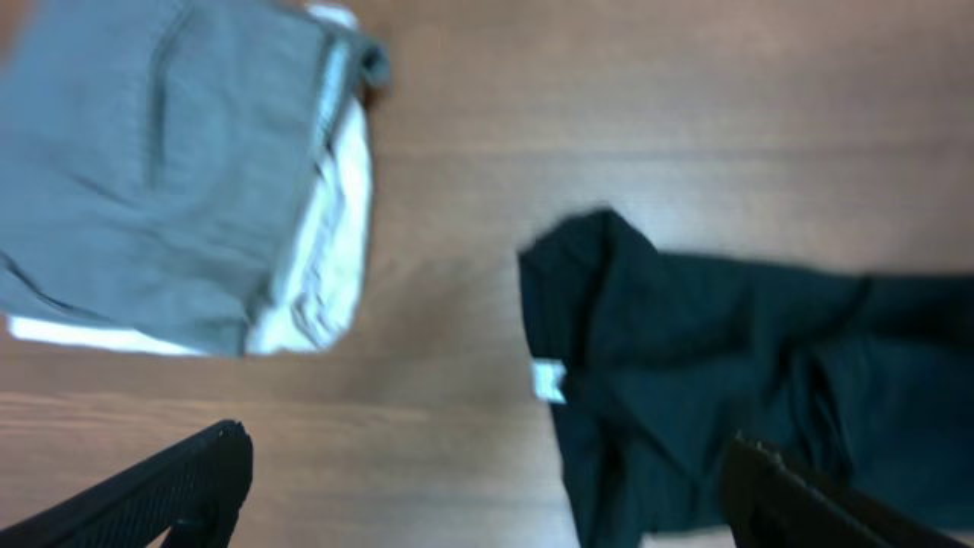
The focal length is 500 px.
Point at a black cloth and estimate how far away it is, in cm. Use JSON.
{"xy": [802, 358], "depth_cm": 36.0}
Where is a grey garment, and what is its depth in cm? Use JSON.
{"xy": [163, 134], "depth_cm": 32.7}
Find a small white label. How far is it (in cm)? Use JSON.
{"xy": [550, 367], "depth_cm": 39.6}
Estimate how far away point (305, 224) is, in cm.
36.8
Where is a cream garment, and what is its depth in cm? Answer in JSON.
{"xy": [302, 324], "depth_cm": 38.4}
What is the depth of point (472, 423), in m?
0.404
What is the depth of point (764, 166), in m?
0.402
